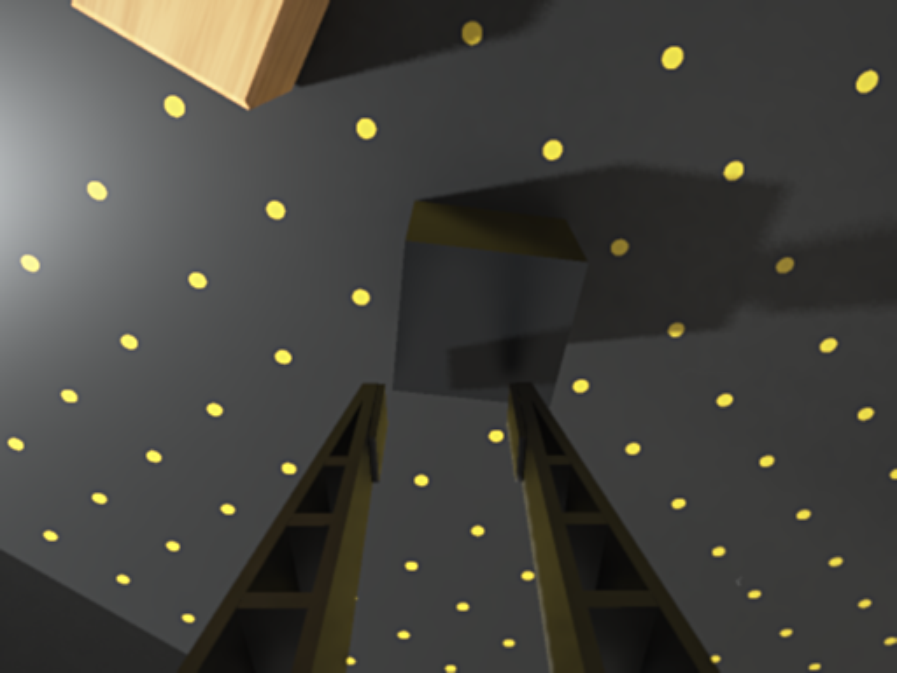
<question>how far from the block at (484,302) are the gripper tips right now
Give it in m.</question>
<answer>0.025 metres</answer>
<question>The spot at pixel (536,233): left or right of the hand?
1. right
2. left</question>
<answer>1.</answer>
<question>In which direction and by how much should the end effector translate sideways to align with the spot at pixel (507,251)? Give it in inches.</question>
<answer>0.5 inches right</answer>
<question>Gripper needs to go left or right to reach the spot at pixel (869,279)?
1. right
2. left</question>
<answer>1.</answer>
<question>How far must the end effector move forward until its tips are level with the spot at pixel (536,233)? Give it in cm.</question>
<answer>2.4 centimetres</answer>
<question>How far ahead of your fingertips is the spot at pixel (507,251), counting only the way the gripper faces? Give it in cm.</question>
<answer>1.0 centimetres</answer>
